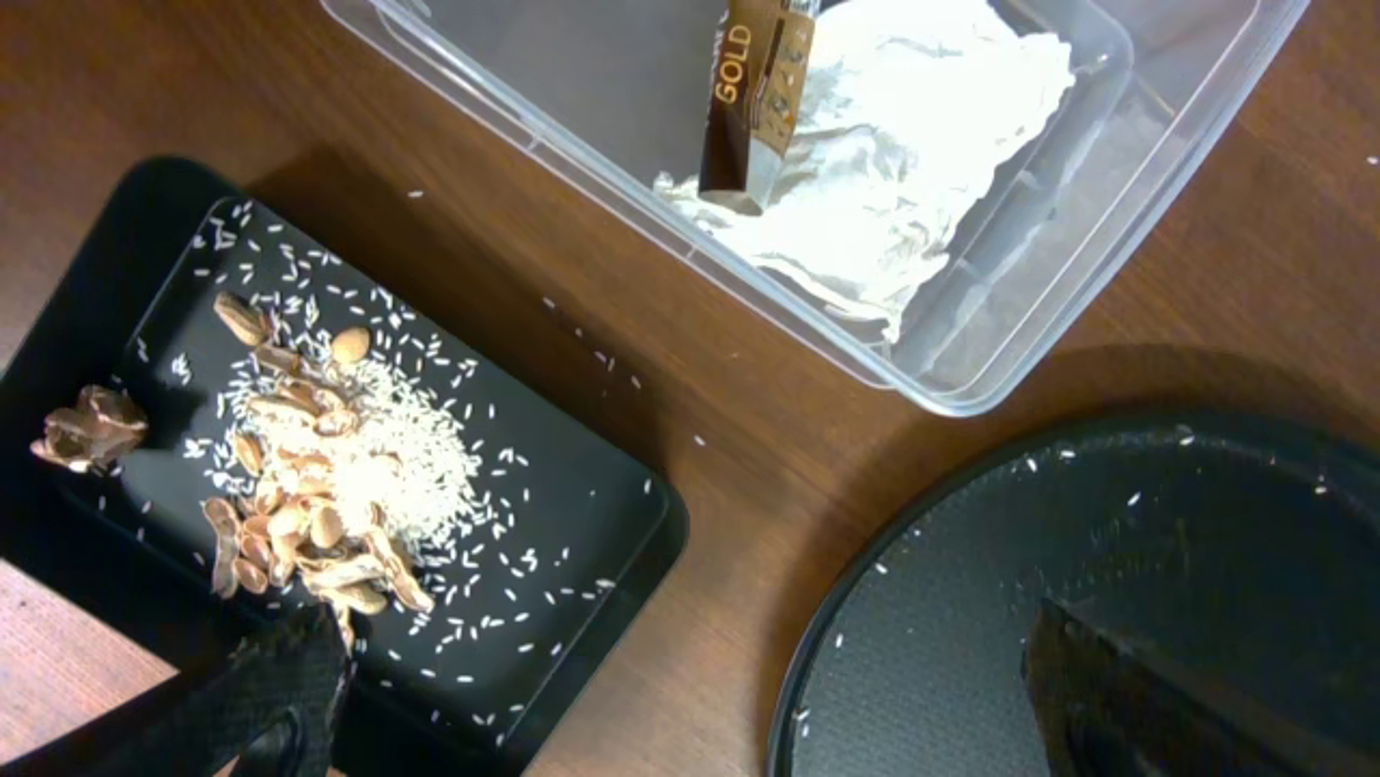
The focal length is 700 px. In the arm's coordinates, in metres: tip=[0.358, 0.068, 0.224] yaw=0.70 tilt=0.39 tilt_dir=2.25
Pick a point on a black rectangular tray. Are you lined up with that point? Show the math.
Black rectangular tray: pixel (108, 536)
Where the gripper would land: (686, 427)
Offset right in the picture ≈ -0.273 m
Offset up in the picture ≈ -0.055 m
Picture right, in the arm's axes = (cos(yaw), sin(yaw)) = (cos(0.70), sin(0.70)) = (0.765, 0.644)
Picture up, in the arm's axes = (-sin(yaw), cos(yaw)) = (-0.644, 0.765)
Move = offset right · picture right + offset up · picture up = -0.273 · (0.765, 0.644) + (-0.055) · (-0.644, 0.765) = (-0.173, -0.218) m
Goal = tip + move = (0.358, 0.068) + (-0.173, -0.218) = (0.185, -0.150) m
Length of the move = √((-0.173)² + (-0.218)²) = 0.278 m
Lined up (within 0.02 m)? 0.278 ≥ 0.02, so no
